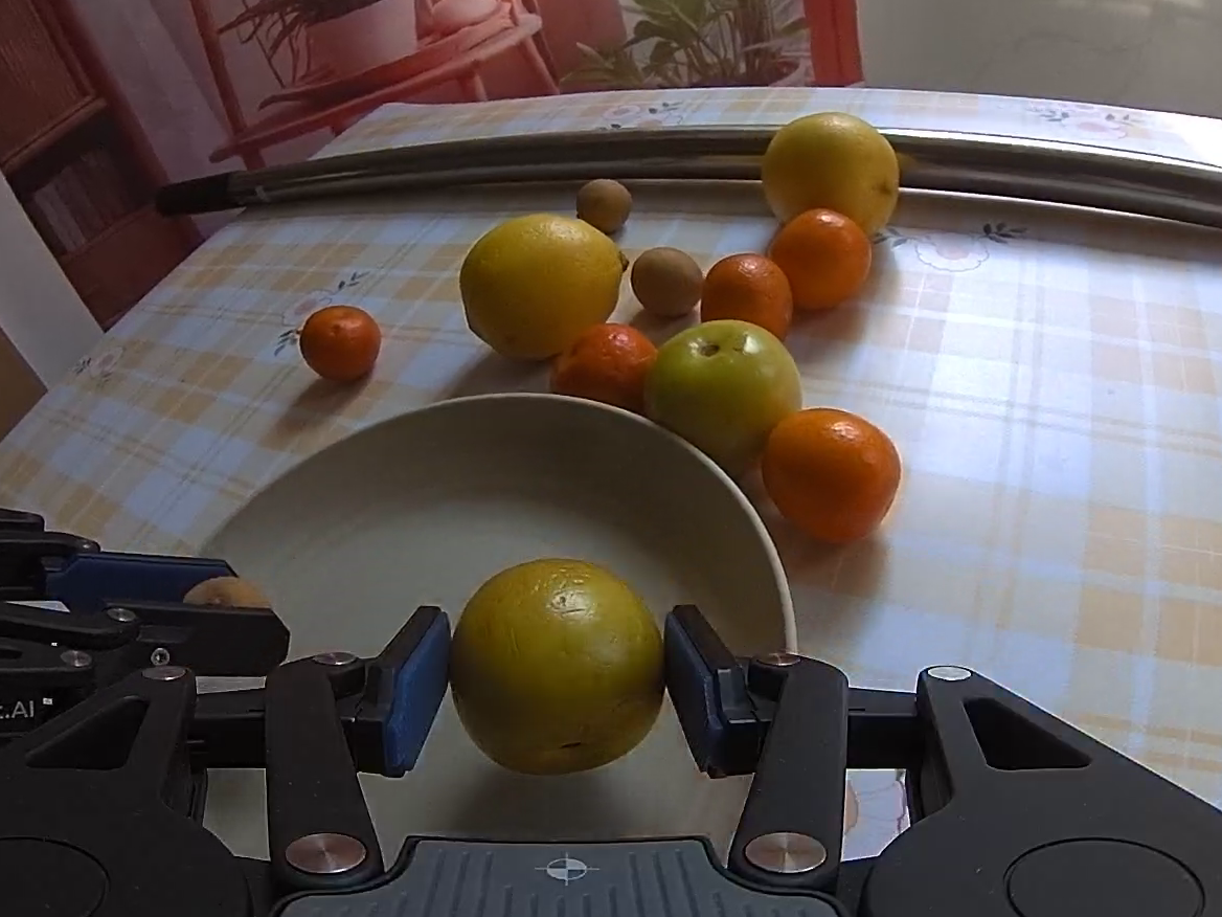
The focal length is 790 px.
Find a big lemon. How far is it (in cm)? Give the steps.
Position in the image: (538, 277)
Edge pixels: (472, 329), (603, 234)
Size in the image = √((603 - 472)² + (329 - 234)²) = 162 px
Physical size ≈ 6.1 cm
Distance = focal length · physical size / size in the image = 790 · 6.1 / 162 = 29.7 cm
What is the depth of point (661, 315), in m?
0.31
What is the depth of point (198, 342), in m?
0.42
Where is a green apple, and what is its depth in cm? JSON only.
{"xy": [724, 382], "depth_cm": 21.7}
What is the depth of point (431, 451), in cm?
26.1
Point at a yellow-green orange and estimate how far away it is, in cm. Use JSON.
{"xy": [555, 666], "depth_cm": 12.6}
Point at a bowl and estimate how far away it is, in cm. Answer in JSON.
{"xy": [422, 505], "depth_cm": 26.0}
